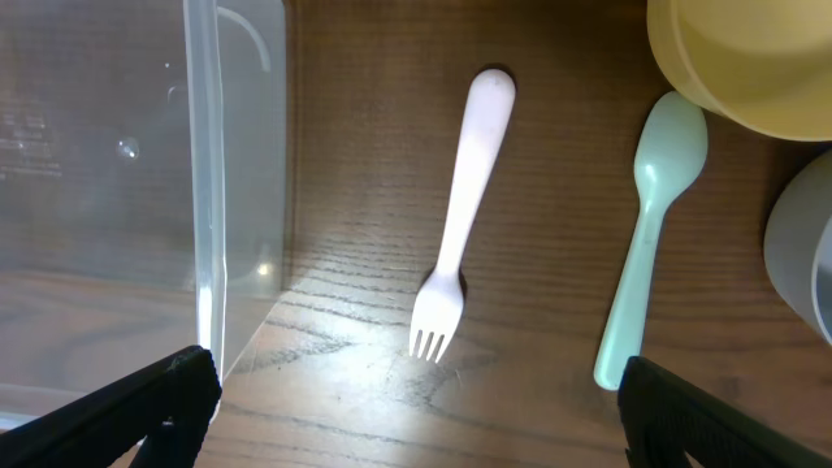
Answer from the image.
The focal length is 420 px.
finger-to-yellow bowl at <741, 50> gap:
21.7 centimeters
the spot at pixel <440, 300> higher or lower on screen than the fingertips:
higher
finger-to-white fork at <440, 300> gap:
13.0 centimeters
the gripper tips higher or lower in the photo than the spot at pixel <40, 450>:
higher
